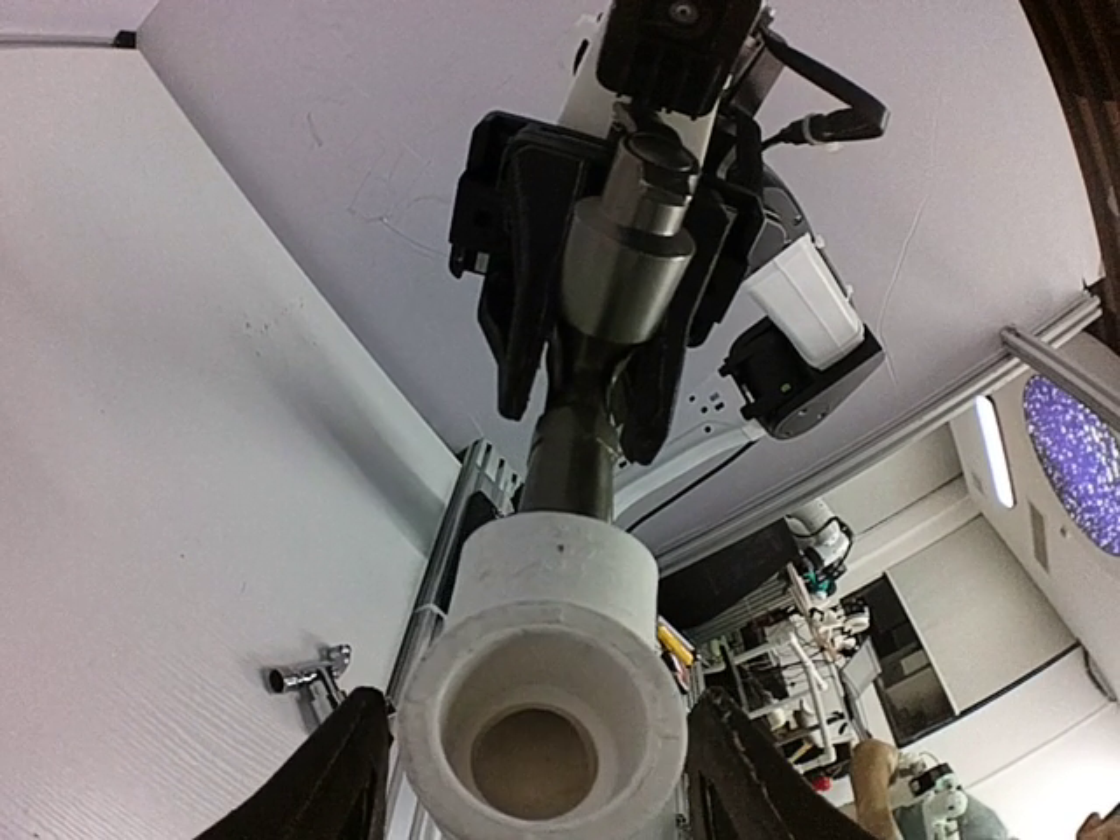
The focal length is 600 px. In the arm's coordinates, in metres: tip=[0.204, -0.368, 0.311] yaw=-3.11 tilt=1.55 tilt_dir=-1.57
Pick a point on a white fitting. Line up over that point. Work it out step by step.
White fitting: at (543, 718)
Spot straight below the gripper: (58, 828)
Gap right in the picture ~ -0.004 m
Gap up in the picture ~ -0.005 m, ignoring height (the point only appears above the landing spot because of the viewpoint)
Picture right, in the arm's axes = (cos(yaw), sin(yaw)) = (cos(-3.11), sin(-3.11)) = (-1.000, -0.032)
Picture up, in the arm's axes = (-sin(yaw), cos(yaw)) = (0.032, -1.000)
Move = gap right * picture right + gap up * picture up = -0.004 * (-1.000, -0.032) + (-0.005) * (0.032, -1.000) = (0.004, 0.005) m
Goal = tip + move = (0.204, -0.368) + (0.004, 0.005) = (0.208, -0.363) m
Length of the move = sqrt(0.004**2 + 0.005**2) = 0.006 m
Already lined up (within 0.02 m)? 0.006 < 0.02, so yes
